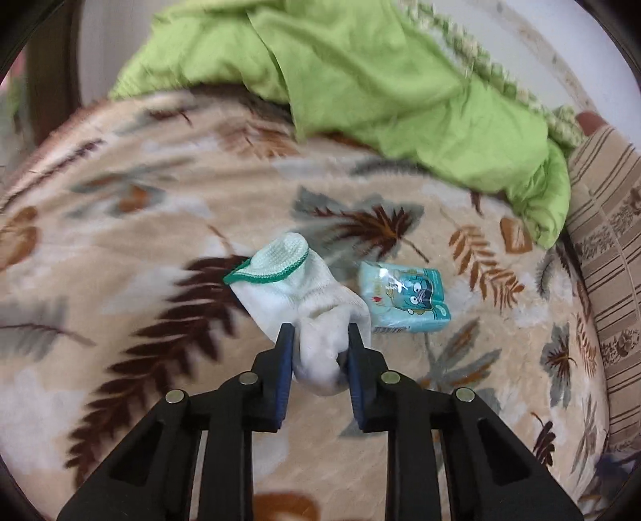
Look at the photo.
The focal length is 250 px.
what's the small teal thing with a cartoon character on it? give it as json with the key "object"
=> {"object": "small packet"}
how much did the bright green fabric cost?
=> can't tell from the photo
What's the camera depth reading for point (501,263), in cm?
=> Estimated at 28.6 cm.
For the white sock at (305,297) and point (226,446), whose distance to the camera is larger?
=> My answer is the white sock at (305,297).
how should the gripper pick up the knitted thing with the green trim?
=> pinch a bunched-up fold of it gently and lift straight up so it doesn't snag the bedding.
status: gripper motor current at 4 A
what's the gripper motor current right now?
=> 4 A
